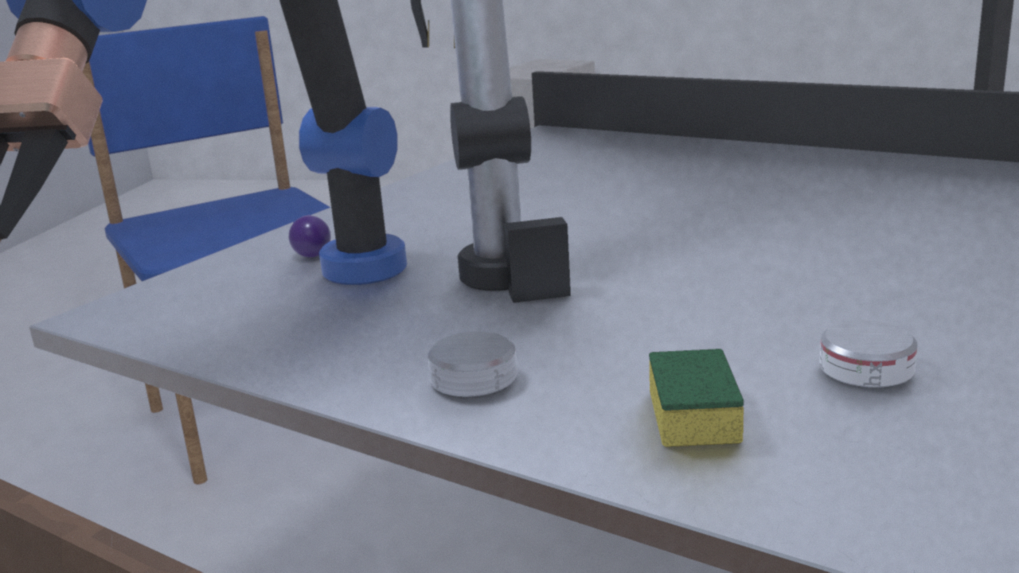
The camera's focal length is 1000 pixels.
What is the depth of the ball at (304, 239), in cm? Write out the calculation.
Actual span ≈ 5.5 cm
Edge pixels: (295, 251), (321, 219)
Span in the image = √((321 - 295)² + (251 - 219)²) = 41 px
Depth = focal length × actual span / span in the image = 1000 × 5.5 / 41 = 134.1 cm
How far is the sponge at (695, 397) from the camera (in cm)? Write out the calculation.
Actual span ≈ 7.4 cm
Edge pixels: (652, 399), (741, 395)
Span in the image = √((741 - 652)² + (399 - 395)²) = 89 px
Depth = focal length × actual span / span in the image = 1000 × 7.4 / 89 = 83.1 cm
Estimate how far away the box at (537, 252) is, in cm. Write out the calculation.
Actual span ≈ 9.4 cm
Edge pixels: (535, 220), (541, 299)
Span in the image = √((541 - 535)² + (299 - 220)²) = 79 px
Depth = focal length × actual span / span in the image = 1000 × 9.4 / 79 = 119.0 cm
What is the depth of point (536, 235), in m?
1.137
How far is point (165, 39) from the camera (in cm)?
212.4
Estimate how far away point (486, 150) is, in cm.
114.9
